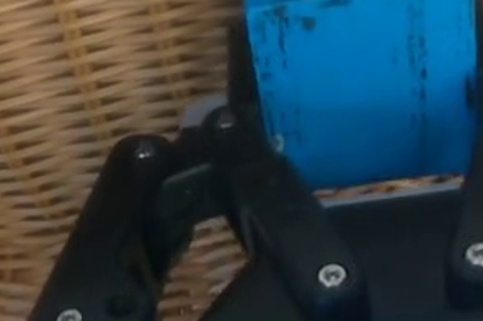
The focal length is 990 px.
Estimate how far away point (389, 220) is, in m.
0.156
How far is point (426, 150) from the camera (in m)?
0.205
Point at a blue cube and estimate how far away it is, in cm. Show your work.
Location: (359, 0)
Endpoints: (253, 61), (473, 33)
Apparent size = sqrt((473 - 253)^2 + (61 - 33)^2) = 222 px
True size: about 4.3 cm
Distance = focal length * true size / apparent size = 990 * 4.3 / 222 = 19.2 cm
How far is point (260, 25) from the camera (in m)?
0.191
